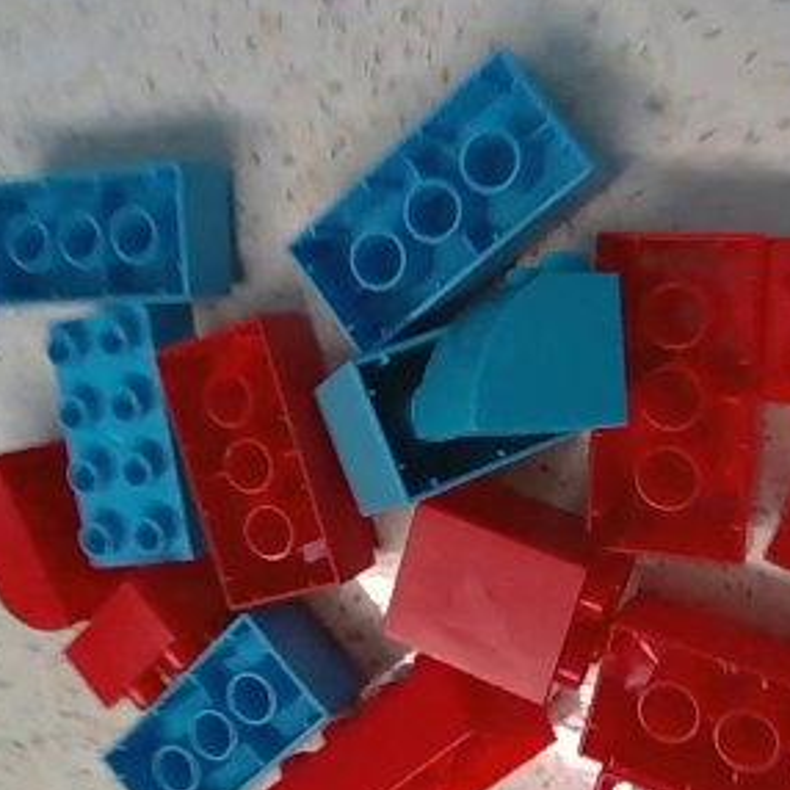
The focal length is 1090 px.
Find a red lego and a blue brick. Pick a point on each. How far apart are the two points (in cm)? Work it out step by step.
Red lego: pixel (288, 531), depth ≈ 25.1 cm
Blue brick: pixel (495, 167), depth ≈ 22.3 cm
Difference across the image ≈ 9.1 cm
Depth difference = 25.1 - 22.3 = 2.8 cm
Straight-line distance = sqrt(difference across the image^2 + depth difference^2) = sqrt(9.1^2 + 2.8^2) = 9.5 cm
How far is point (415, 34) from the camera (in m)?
0.244
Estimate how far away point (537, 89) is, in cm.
21.2
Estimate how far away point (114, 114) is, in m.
0.278
